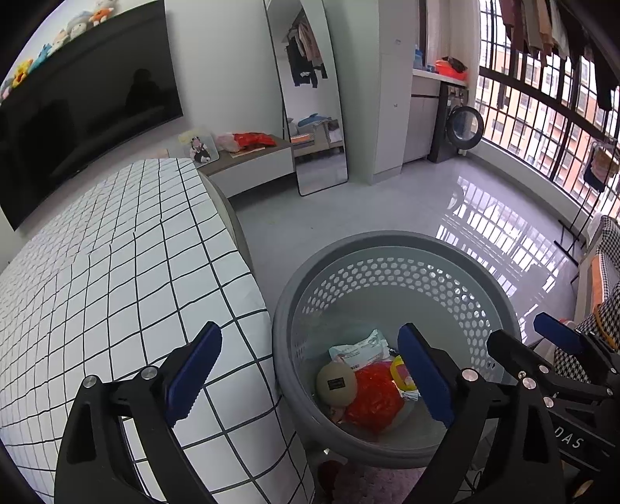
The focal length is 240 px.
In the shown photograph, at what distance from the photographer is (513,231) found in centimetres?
131.6

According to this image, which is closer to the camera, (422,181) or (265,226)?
(265,226)

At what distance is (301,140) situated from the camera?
1.396 meters

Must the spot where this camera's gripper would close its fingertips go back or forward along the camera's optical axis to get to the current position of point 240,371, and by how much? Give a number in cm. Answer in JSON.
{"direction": "forward", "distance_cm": 2.4}

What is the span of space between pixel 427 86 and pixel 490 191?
3.613 ft

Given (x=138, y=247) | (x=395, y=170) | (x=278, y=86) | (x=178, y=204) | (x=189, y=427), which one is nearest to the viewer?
(x=189, y=427)

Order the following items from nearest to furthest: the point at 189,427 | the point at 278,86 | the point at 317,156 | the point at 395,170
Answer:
the point at 189,427, the point at 278,86, the point at 317,156, the point at 395,170

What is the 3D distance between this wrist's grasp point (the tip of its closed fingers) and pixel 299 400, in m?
0.077

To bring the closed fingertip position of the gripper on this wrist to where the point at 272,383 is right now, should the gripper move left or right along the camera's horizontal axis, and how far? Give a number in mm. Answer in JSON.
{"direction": "left", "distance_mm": 28}

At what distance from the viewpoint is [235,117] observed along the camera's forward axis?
48.67 inches

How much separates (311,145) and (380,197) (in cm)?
58.8

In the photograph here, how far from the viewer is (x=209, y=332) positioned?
9.4 centimetres

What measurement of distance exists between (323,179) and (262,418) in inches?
64.48

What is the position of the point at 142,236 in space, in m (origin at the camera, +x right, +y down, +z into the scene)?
(-0.231, -0.032, 0.267)

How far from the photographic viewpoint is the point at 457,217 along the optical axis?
140.9 cm

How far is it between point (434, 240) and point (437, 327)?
13.6 centimetres

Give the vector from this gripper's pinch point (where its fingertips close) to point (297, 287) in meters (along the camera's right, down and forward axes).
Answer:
(-0.013, -0.007, 0.103)

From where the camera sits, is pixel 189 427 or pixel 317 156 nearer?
pixel 189 427

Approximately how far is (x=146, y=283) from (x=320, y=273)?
198mm

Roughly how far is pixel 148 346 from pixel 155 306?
0.143 ft

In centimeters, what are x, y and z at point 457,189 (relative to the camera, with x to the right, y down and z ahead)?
(123.0, -59.0, 166.4)

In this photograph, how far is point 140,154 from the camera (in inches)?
40.45

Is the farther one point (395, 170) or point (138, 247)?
point (395, 170)

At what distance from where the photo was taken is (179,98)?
95.8 cm

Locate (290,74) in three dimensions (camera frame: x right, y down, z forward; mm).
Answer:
(-120, -1101, 1096)

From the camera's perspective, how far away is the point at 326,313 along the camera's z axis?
0.318 m

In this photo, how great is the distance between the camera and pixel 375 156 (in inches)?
59.01
